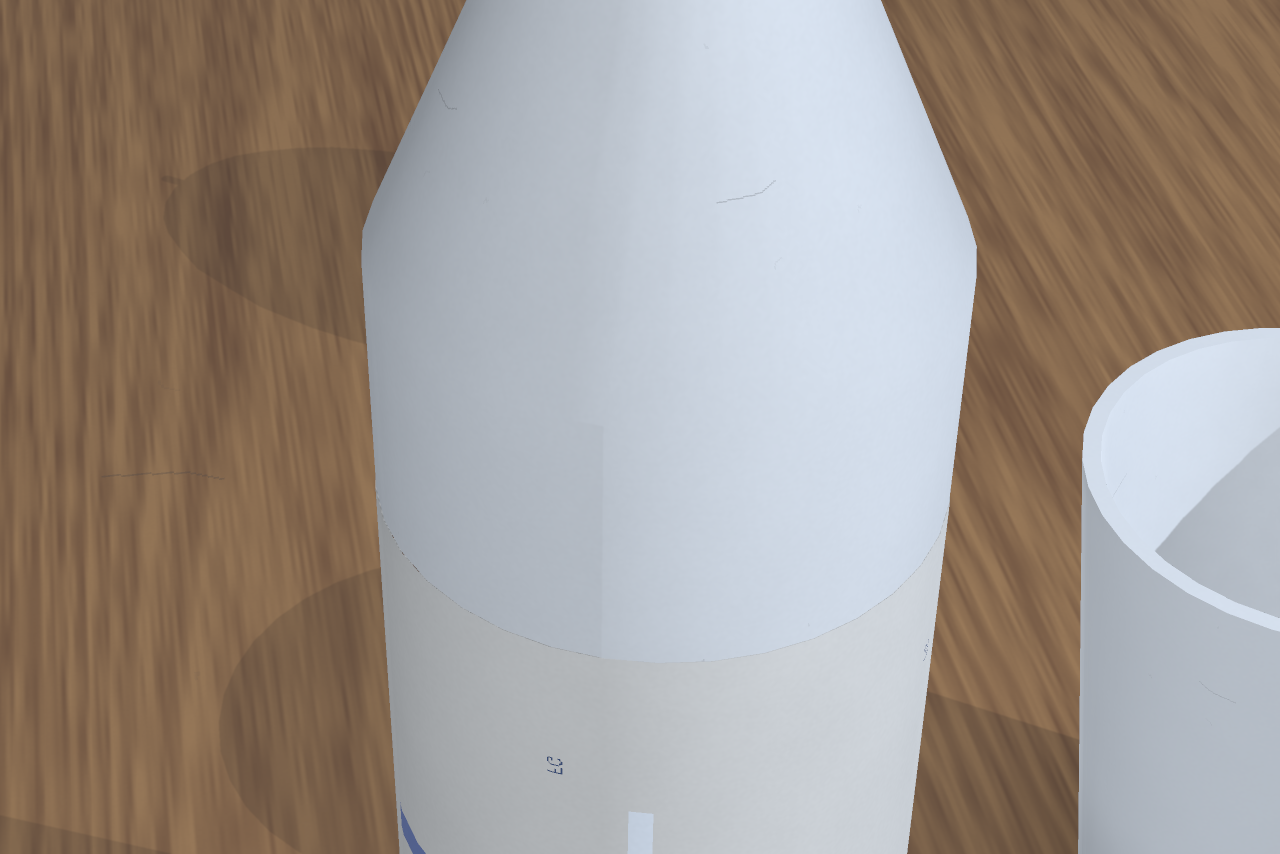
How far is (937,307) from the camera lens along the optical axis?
0.293 metres

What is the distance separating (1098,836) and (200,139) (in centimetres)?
33.7

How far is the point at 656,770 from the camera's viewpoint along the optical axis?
0.314 metres

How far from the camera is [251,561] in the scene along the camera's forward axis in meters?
0.540

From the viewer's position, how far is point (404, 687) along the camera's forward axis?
33.5cm

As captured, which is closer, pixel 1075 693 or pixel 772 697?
pixel 772 697

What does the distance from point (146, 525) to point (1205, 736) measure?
0.818ft

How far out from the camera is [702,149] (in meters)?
0.272

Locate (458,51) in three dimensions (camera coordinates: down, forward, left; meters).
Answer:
(-0.043, 0.287, 0.021)

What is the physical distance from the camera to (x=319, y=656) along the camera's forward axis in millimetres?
517

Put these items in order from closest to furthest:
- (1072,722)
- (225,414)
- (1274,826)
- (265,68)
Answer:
1. (1274,826)
2. (1072,722)
3. (225,414)
4. (265,68)

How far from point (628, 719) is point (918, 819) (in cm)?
18.8

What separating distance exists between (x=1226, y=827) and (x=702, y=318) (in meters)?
0.180

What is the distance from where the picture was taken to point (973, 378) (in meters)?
0.594

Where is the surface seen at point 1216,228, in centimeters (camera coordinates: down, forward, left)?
(-5.1, 64.6, -14.9)

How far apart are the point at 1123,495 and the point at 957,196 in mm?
142

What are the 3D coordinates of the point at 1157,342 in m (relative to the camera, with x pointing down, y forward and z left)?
(-0.020, 0.607, -0.125)

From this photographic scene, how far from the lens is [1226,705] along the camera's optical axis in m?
0.393

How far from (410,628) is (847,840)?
66 millimetres

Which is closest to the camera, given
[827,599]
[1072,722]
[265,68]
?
[827,599]

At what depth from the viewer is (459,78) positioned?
0.937 feet

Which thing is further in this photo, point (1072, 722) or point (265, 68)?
point (265, 68)
